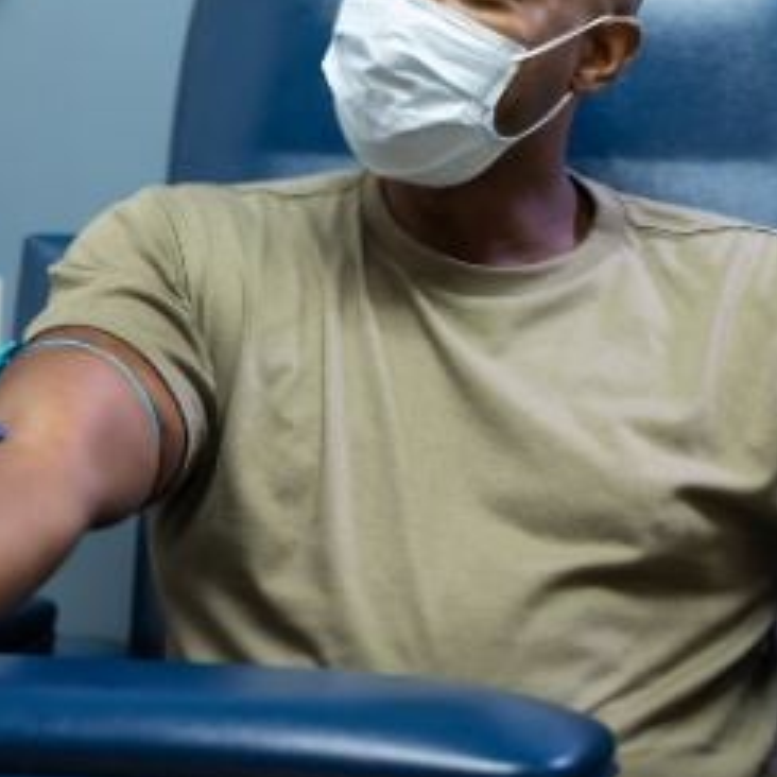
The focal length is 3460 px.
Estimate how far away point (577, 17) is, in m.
2.428
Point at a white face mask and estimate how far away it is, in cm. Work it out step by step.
Position in the image: (425, 84)
Opposite edges: (332, 42), (533, 132)
Apparent size = √((533 - 332)² + (132 - 42)²) = 220 px
Actual size ≈ 15.1 cm
Depth = focal length × actual size / apparent size = 3460 × 15.1 / 220 = 237.5 cm
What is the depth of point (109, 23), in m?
2.916
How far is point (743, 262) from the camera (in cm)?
239.2
